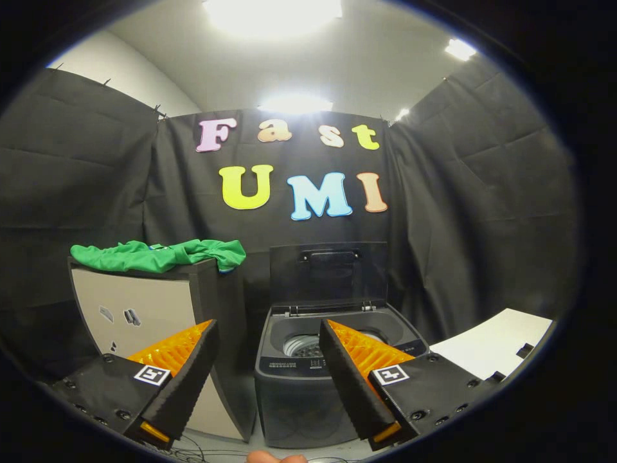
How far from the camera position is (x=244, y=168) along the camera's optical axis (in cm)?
116.9

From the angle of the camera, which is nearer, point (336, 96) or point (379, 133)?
point (379, 133)

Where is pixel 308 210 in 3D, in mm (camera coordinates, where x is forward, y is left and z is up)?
(1192, -4, 136)

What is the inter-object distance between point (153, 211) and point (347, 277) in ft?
3.39

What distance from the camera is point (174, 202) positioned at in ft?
3.16

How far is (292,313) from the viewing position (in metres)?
0.55

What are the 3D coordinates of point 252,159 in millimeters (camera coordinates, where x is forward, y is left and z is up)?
(1195, 326, 517)

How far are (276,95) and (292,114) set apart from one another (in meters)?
1.66

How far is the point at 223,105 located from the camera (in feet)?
8.14

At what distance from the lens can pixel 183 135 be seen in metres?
1.05

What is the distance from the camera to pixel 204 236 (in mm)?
1022

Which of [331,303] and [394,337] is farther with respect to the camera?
[331,303]

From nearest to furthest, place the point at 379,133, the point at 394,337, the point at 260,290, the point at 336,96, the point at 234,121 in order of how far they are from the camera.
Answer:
1. the point at 394,337
2. the point at 260,290
3. the point at 234,121
4. the point at 379,133
5. the point at 336,96

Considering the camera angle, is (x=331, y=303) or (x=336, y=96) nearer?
(x=331, y=303)

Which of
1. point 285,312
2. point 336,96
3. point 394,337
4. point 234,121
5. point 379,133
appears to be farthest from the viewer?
point 336,96

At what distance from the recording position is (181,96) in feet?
6.19

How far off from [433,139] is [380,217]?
0.74 meters

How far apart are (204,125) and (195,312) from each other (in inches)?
56.52

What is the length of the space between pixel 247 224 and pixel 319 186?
49.2 centimetres

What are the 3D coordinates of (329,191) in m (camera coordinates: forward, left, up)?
(1.231, -0.129, 0.273)

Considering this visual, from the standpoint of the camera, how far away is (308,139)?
1.28 metres

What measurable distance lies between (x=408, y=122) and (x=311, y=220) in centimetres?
119.7

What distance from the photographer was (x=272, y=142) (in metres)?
1.24
